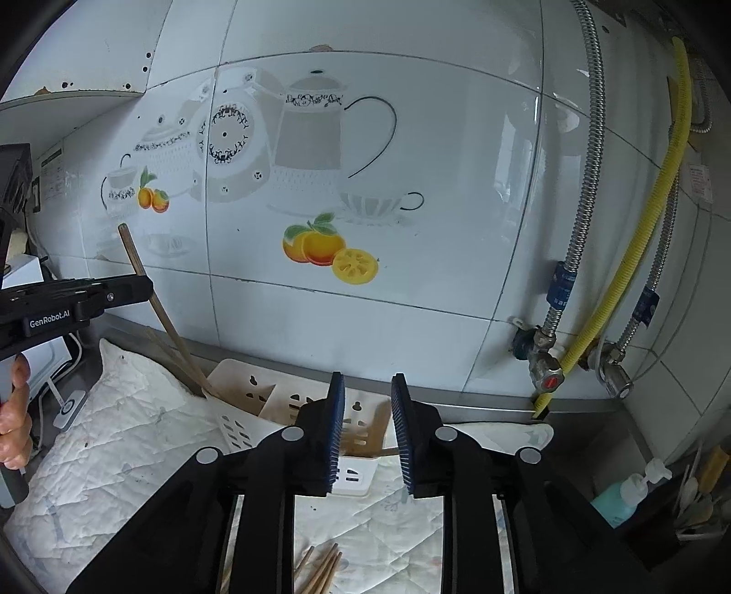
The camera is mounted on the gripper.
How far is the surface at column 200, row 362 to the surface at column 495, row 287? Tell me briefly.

Approximately 0.379m.

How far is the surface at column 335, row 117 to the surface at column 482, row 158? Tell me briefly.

Approximately 0.139m.

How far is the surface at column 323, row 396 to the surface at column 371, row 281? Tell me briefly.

Approximately 0.133m.

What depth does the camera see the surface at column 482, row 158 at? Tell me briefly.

About 0.213m from the camera.

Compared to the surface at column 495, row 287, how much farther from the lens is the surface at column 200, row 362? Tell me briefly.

Around 0.064m, I think.

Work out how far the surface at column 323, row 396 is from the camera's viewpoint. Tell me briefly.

Roughly 0.294m.

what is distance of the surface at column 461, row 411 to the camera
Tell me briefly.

Maybe 0.323m.

